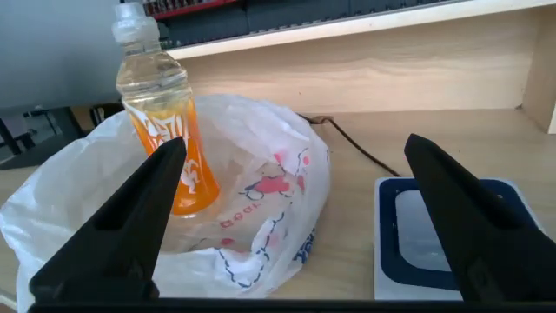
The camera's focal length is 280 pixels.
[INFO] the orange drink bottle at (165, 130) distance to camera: 28.4 cm
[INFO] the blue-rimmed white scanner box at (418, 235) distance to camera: 17.8 cm
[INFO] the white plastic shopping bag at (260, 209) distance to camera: 33.4 cm
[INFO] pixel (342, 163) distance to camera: 40.0 cm
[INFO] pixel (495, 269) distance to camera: 7.1 cm
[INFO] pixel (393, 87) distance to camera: 50.8 cm
